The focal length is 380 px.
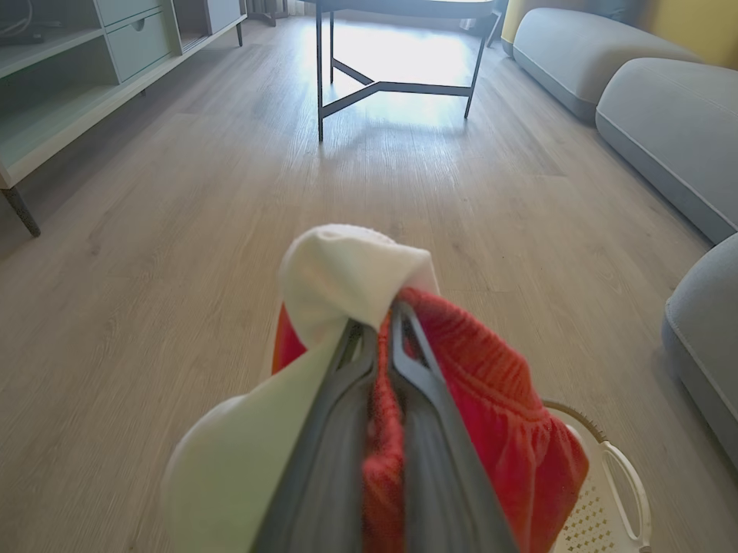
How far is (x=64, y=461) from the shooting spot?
580mm

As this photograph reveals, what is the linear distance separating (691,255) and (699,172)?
0.245 m

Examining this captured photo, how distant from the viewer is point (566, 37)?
1747mm

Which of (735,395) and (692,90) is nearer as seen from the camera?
(735,395)

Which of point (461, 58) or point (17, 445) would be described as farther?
point (461, 58)

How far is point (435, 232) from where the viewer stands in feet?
3.300

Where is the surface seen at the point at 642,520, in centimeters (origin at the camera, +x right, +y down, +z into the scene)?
(28.7, 25.8, 37.3)

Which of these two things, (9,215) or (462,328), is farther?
(9,215)

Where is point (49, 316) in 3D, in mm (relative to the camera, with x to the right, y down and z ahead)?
(-635, 78, 772)

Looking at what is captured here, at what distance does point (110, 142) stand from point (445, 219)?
1.145 meters

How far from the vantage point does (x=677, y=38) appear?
5.401 feet

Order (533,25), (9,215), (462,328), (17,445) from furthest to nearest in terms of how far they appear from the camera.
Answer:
(533,25) → (9,215) → (17,445) → (462,328)

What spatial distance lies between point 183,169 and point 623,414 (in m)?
1.296

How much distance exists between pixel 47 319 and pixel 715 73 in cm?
203.4

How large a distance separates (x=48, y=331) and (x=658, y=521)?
109.4cm

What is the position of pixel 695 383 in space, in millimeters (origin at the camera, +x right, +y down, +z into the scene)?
(555, 184, 596)

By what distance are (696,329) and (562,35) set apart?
5.995 feet

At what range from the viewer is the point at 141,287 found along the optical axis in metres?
0.831

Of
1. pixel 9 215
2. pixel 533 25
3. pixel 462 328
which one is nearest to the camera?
pixel 462 328

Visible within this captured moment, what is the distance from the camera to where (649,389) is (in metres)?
0.676

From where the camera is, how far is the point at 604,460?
444 millimetres

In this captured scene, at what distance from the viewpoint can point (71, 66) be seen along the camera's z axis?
110.4 cm

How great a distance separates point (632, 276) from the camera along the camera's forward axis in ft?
2.972
